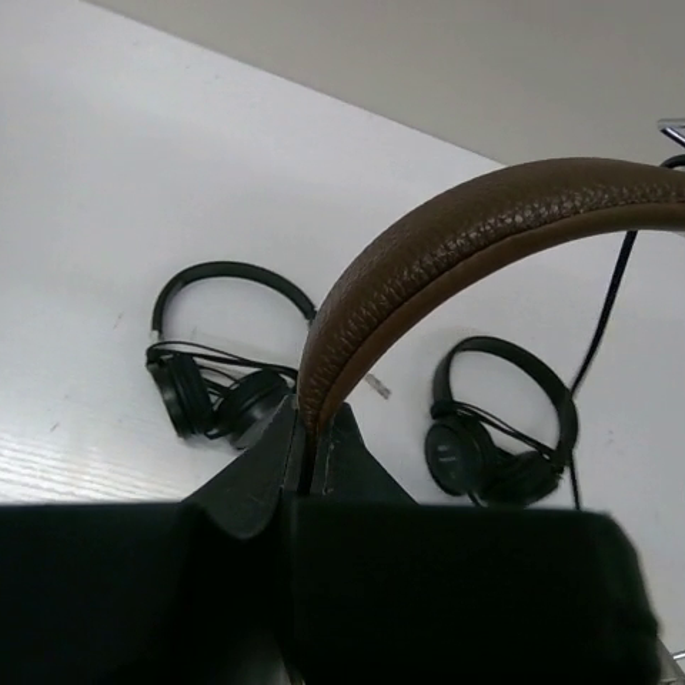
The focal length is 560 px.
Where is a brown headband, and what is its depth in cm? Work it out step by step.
Location: (514, 213)
Opposite edges: (303, 352), (669, 170)
Size in pixels = √((669 - 303)² + (352 - 170)²) = 409 px
Physical size ≈ 7.9 cm
Depth = focal length × physical size / size in pixels = 560 × 7.9 / 409 = 10.8 cm
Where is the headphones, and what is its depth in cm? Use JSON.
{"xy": [465, 463], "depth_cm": 47.0}
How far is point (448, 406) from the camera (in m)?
0.488
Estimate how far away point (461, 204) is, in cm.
10.5
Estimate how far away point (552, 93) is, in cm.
55.1
